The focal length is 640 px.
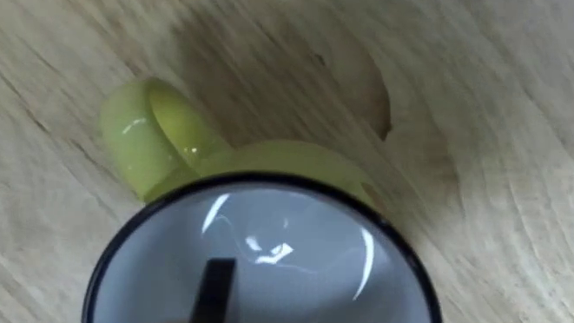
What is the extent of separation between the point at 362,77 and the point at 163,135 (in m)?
0.08

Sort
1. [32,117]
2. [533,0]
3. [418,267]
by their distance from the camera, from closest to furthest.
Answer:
[418,267] < [533,0] < [32,117]

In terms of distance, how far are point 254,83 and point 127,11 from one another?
0.172 ft

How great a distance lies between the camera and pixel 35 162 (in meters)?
0.25

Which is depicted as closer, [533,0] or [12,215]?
[533,0]

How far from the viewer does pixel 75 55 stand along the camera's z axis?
0.787 ft

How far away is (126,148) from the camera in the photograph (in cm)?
17.8

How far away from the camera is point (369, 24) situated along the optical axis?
0.23 metres

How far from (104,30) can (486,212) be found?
0.514 feet

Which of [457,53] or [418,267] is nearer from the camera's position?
[418,267]

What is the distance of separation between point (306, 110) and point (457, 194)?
0.07m

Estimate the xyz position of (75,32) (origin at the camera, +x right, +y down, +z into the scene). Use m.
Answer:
(-0.077, -0.047, 0.238)

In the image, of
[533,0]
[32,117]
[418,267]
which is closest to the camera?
[418,267]

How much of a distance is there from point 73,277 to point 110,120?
0.10 m

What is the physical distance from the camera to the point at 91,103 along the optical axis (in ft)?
0.80

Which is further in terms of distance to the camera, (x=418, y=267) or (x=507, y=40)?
(x=507, y=40)

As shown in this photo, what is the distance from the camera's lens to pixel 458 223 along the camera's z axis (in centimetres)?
24.0

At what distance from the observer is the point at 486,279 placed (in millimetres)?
244

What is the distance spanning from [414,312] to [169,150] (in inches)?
3.17

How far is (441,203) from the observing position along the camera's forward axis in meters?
0.24

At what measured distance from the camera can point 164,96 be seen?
0.642 ft

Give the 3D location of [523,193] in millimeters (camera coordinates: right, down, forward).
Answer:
(88, 12, 236)

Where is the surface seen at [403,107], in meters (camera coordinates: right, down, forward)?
(0.042, -0.020, 0.234)
